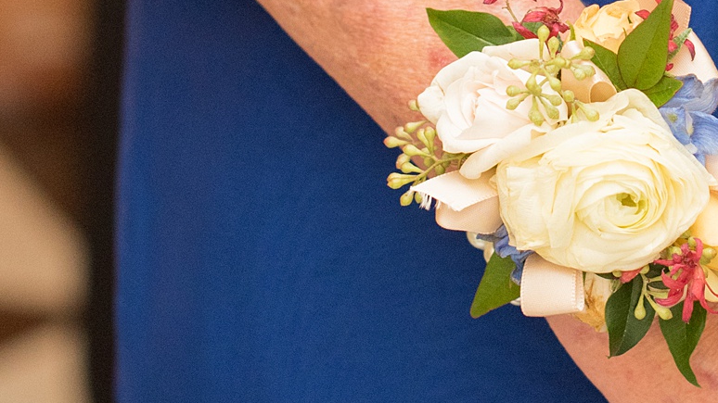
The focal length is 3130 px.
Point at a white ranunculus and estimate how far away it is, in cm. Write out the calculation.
Pixel: (603, 189)
Opposite edges: (502, 213), (699, 166)
Size in the image = sqrt((699 - 502)**2 + (213 - 166)**2) = 203 px
Actual size ~ 4.4 cm
Distance from the camera = focal length * actual size / size in the image = 3130 * 4.4 / 203 = 67.8 cm
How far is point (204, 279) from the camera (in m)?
0.857
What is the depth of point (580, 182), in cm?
67.0
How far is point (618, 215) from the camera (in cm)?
66.9
